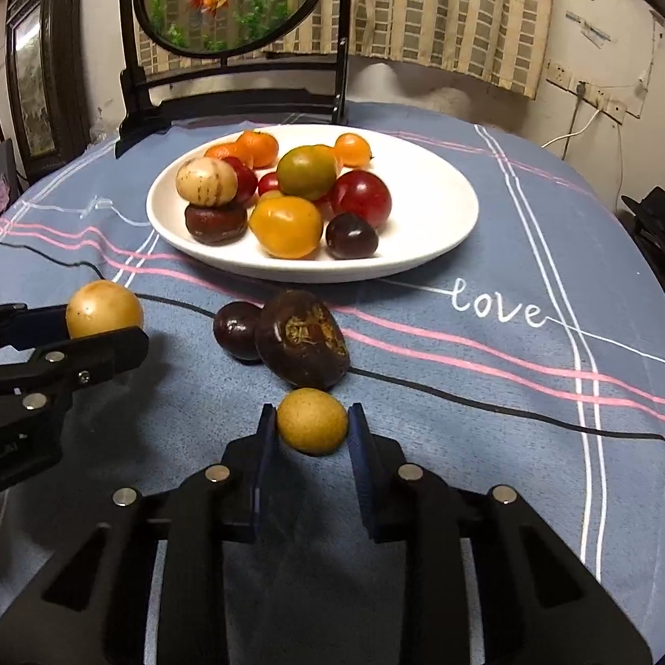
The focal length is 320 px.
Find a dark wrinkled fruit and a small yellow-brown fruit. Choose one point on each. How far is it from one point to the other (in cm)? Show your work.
Dark wrinkled fruit: at (300, 340), depth ≈ 12.2 cm
Small yellow-brown fruit: at (311, 421), depth ≈ 11.3 cm
Difference across the image ≈ 3.0 cm
Depth difference = 12.2 - 11.3 = 0.9 cm
Straight-line distance = √(difference across the image² + depth difference²) = √(3.0² + 0.9²) = 3.1 cm
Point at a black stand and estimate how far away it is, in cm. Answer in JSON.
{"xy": [146, 118], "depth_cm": 38.5}
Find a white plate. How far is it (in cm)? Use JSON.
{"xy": [434, 213], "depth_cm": 21.7}
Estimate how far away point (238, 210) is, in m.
0.191
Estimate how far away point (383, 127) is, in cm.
36.5
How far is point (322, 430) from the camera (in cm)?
11.3
